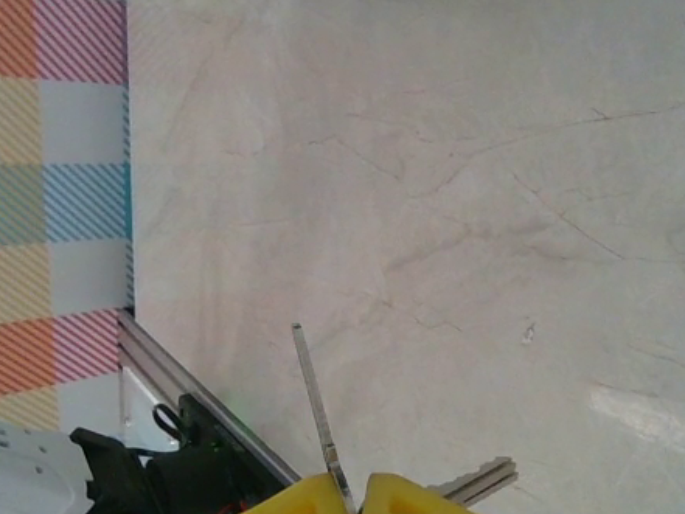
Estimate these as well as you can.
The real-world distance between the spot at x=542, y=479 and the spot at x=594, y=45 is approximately 175 mm.
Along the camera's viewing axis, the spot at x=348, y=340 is 361 mm out.
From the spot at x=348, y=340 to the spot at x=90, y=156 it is 458 mm.
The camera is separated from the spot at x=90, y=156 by 683 mm.
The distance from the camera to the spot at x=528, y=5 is 243 mm.
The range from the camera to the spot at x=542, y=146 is 243 mm.
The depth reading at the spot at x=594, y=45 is 222 mm.
